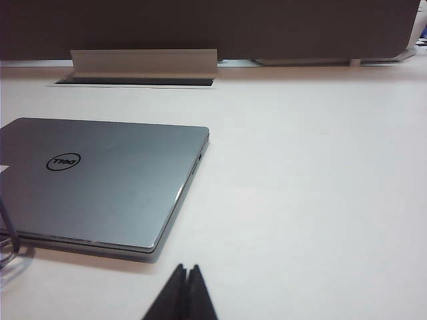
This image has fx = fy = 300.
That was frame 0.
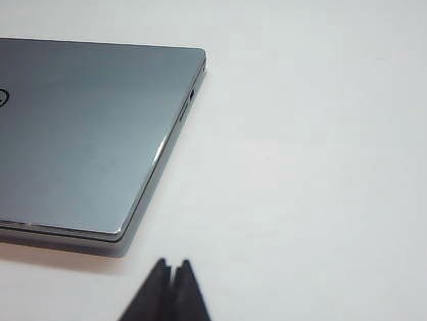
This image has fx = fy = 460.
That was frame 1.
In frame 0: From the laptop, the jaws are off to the right as seen in the photo.
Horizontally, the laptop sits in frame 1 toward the left.
